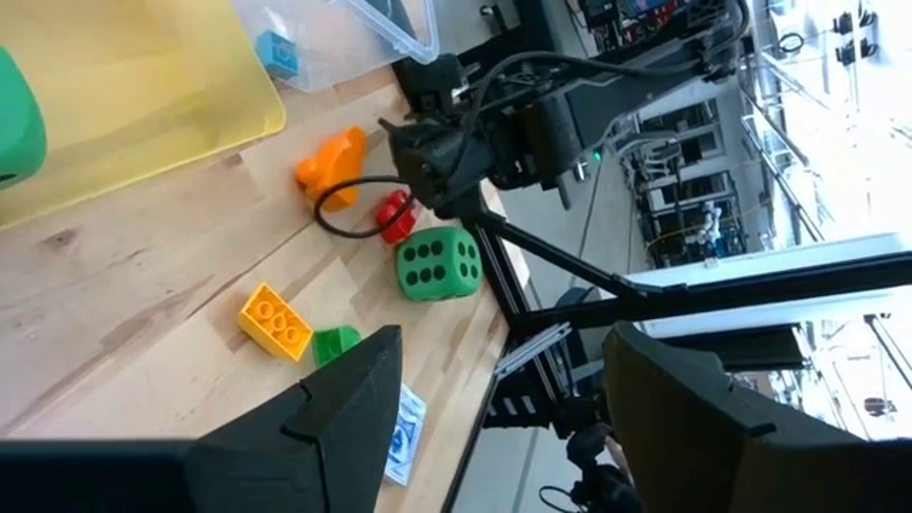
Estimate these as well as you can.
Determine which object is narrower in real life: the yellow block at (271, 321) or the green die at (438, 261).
the yellow block
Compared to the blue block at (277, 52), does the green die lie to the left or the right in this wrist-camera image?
right
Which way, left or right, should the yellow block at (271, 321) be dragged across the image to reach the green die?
right
